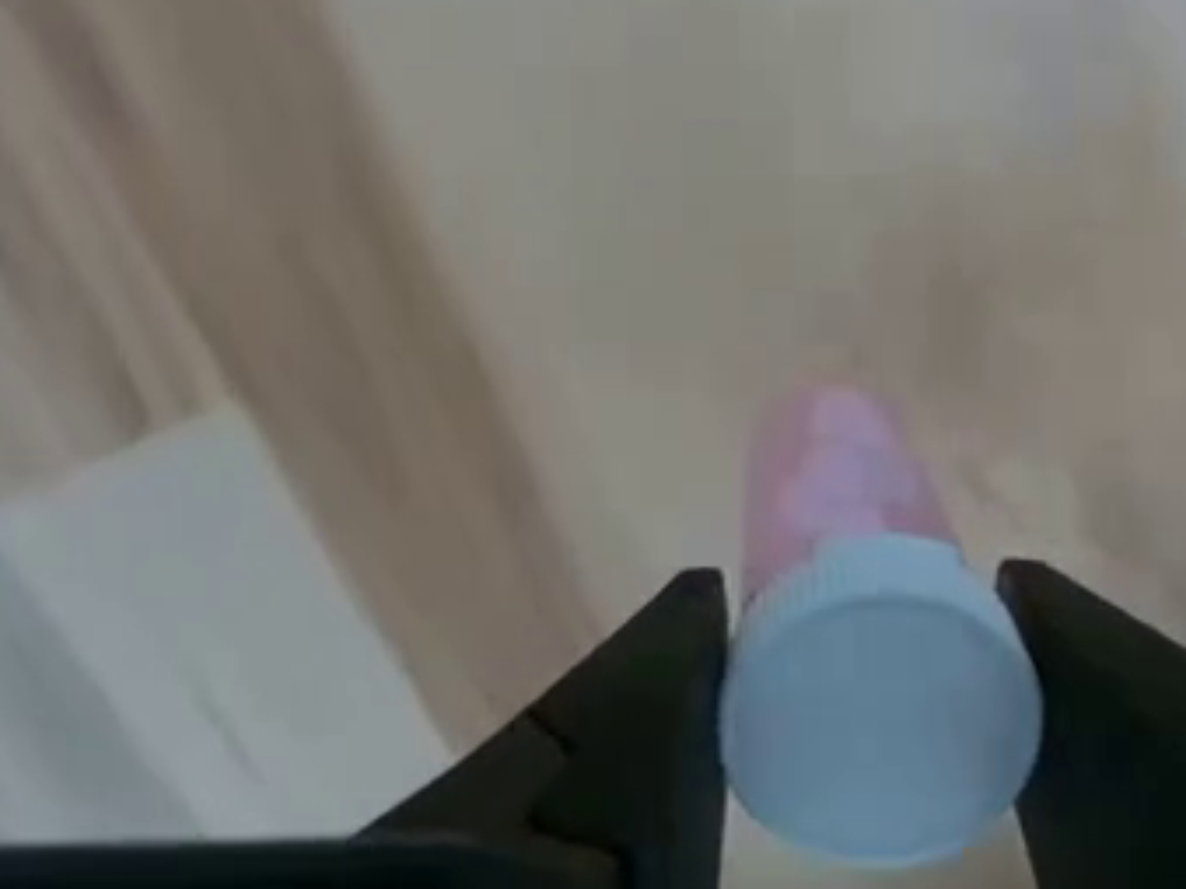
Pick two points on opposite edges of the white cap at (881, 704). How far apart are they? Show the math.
True size ≈ 2.7 cm
Endpoints: (881, 537), (881, 866)
Size in pixels = 866 - 537 = 329 px
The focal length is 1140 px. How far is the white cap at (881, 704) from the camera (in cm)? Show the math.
Depth = focal length × true size / size in pixels = 1140 × 2.7 / 329 = 9.4 cm
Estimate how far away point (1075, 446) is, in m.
0.164
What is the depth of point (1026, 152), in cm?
14.9
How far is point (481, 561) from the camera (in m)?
0.167
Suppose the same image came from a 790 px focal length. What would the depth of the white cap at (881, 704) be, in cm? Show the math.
Depth = focal length × true size / size in pixels = 790 × 2.7 / 329 = 6.5 cm
